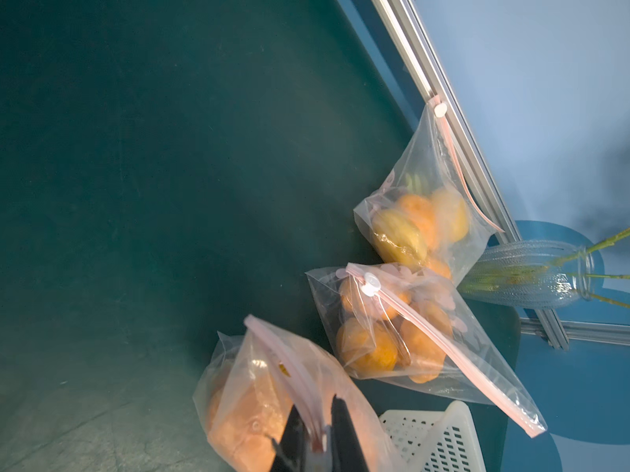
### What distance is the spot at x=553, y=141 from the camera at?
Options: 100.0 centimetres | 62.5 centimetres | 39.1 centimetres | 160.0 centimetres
39.1 centimetres

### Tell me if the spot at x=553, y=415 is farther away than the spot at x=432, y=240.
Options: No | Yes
Yes

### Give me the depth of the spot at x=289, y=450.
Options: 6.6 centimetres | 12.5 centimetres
6.6 centimetres

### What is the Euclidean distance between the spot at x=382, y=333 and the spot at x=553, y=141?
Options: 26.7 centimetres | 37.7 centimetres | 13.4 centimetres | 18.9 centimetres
37.7 centimetres

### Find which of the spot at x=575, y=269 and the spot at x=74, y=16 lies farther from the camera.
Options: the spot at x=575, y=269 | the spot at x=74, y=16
the spot at x=575, y=269

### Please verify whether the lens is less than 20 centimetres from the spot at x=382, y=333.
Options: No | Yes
No

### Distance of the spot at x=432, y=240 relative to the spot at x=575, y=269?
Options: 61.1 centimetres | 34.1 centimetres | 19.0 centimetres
19.0 centimetres

